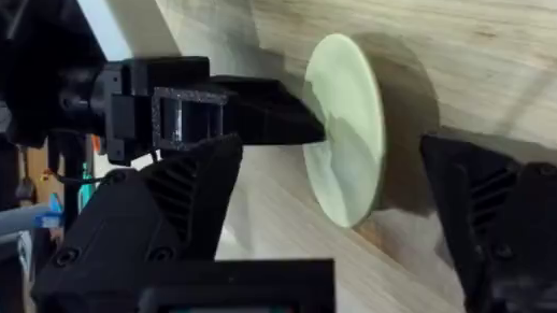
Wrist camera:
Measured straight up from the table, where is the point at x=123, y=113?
It's 11.4 cm up.
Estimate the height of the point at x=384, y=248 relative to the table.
It's 0.0 cm up.
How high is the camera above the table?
The camera is at 19.9 cm.
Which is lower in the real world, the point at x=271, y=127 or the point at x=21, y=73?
It's the point at x=271, y=127.
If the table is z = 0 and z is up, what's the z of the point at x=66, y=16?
Its height is 12.0 cm.
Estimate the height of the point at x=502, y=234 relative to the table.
It's 7.9 cm up.
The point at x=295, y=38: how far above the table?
Its height is 0.0 cm.
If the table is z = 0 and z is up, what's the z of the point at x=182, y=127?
It's 9.2 cm up.
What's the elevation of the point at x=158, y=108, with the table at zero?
It's 9.9 cm up.
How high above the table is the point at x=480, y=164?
Its height is 5.3 cm.
